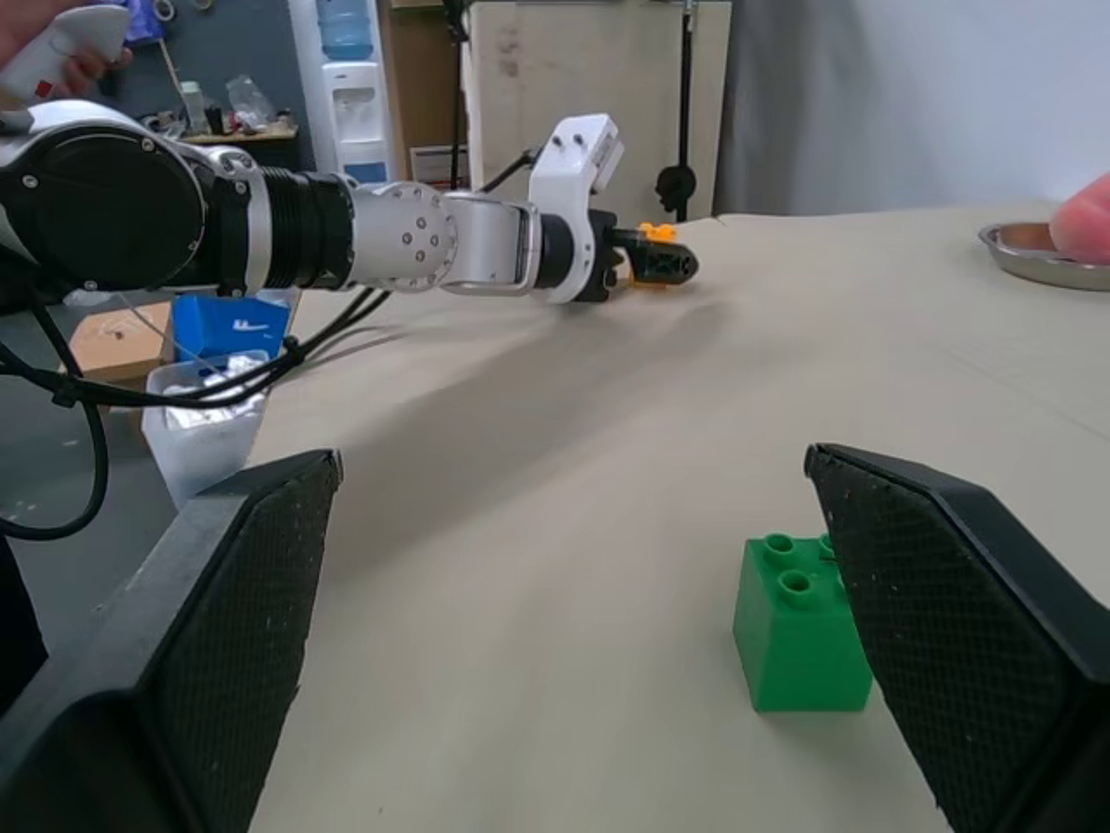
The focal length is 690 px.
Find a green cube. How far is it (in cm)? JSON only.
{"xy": [803, 660], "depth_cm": 18.3}
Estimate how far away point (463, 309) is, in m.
0.493
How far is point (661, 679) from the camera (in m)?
0.209
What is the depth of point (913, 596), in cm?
7.6
